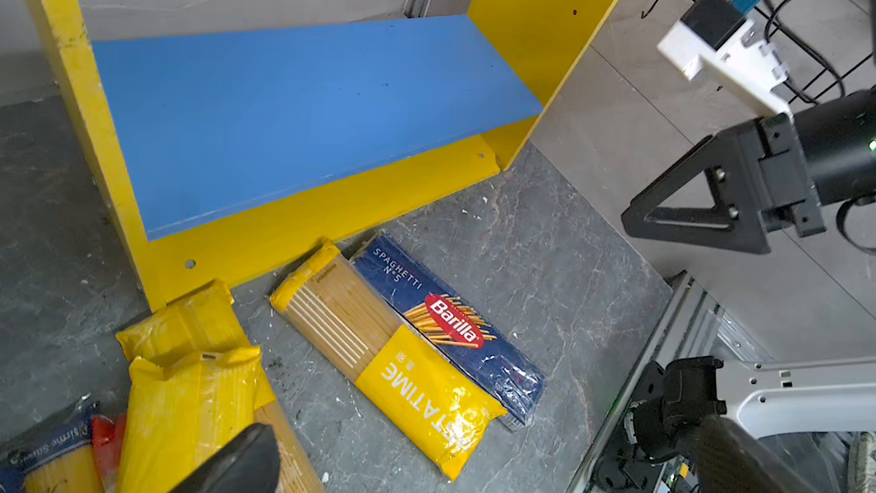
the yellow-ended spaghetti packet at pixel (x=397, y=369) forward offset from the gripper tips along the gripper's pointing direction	27.5 cm
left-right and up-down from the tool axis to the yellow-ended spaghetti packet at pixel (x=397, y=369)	9.4 cm left, 26.8 cm down
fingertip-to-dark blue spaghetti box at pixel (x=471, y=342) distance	42.1 cm
